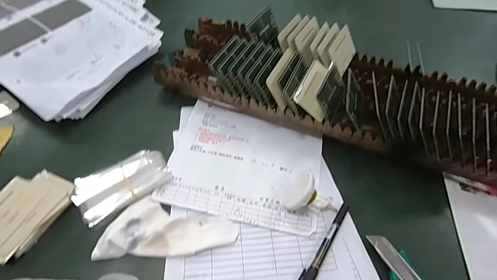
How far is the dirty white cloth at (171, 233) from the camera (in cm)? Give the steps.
Opposite edges: (97, 241), (238, 233)
Actual size: about 16.8 cm
Apparent size = sqrt((238 - 97)^2 + (241 - 233)^2) = 141 px
Focal length: about 270 px
Distance = focal length * actual size / apparent size = 270 * 16.8 / 141 = 32.2 cm
